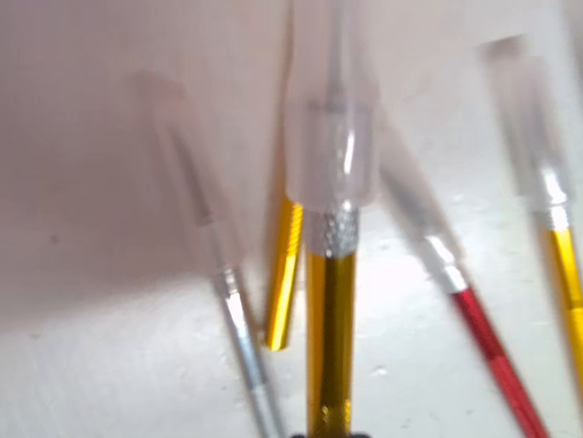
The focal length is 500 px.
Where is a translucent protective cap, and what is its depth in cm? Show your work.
Location: (516, 70)
Edges: (509, 38), (545, 213)
Span in the image = sqrt((545 - 509)^2 + (213 - 38)^2) = 179 px
Physical span: about 5.0 cm
Distance = focal length * physical span / span in the image = 500 * 5.0 / 179 = 14.0 cm
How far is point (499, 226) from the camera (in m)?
0.15
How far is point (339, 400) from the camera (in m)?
0.08
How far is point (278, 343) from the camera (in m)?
0.14
